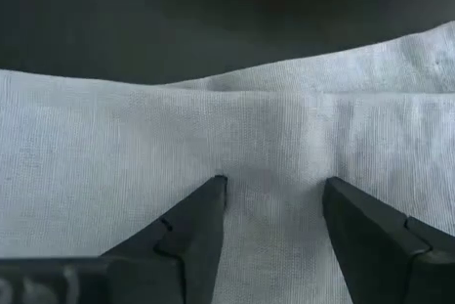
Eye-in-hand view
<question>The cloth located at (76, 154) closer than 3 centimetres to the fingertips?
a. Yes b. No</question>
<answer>b.</answer>
